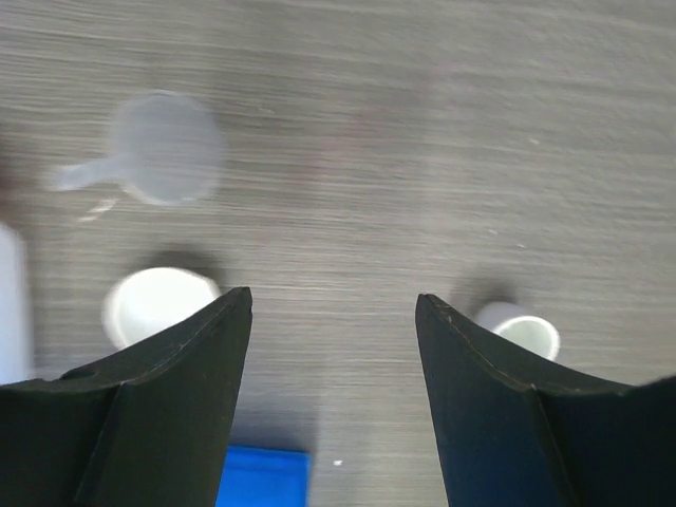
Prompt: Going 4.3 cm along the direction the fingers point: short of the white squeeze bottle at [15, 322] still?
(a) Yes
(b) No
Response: (b) No

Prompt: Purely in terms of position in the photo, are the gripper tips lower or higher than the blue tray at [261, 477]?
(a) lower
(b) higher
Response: (b) higher

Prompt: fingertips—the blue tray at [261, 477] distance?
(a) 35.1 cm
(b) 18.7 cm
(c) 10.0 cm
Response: (b) 18.7 cm

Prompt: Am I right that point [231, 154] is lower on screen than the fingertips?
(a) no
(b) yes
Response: (a) no

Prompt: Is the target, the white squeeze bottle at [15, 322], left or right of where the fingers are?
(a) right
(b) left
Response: (b) left

